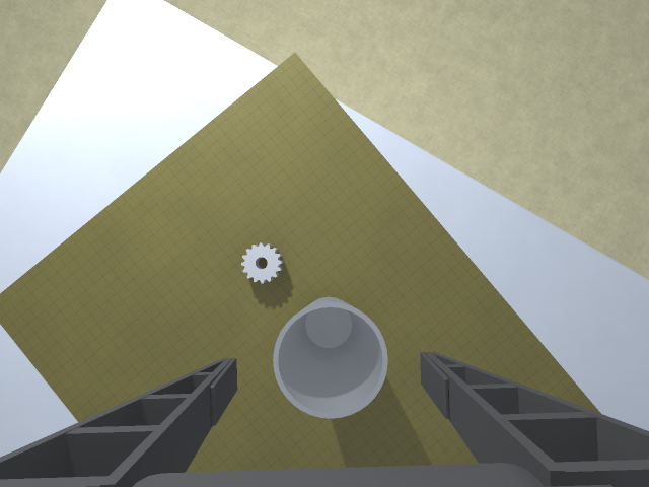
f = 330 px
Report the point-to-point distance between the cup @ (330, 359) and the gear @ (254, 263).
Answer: My estimate is 0.102 metres.
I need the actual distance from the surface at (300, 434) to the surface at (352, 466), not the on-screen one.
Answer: Around 0.053 metres.
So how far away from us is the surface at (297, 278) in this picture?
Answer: Around 0.294 metres.
